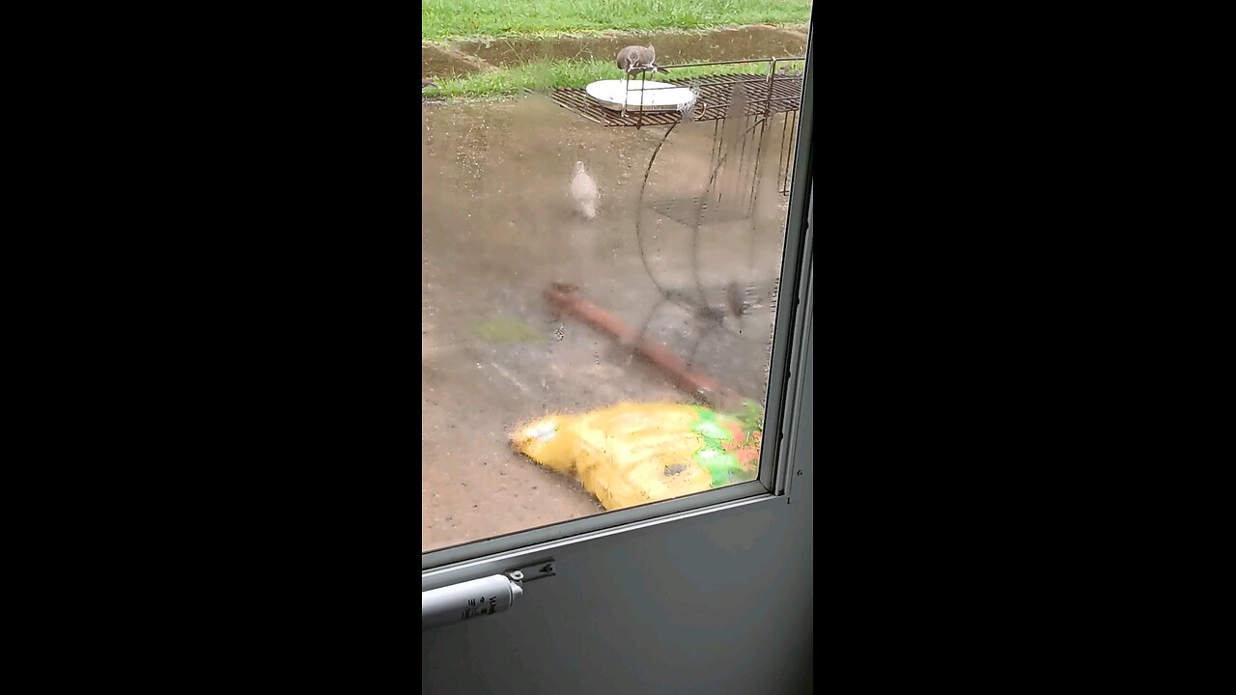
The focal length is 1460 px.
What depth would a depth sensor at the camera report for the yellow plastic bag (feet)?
10.9
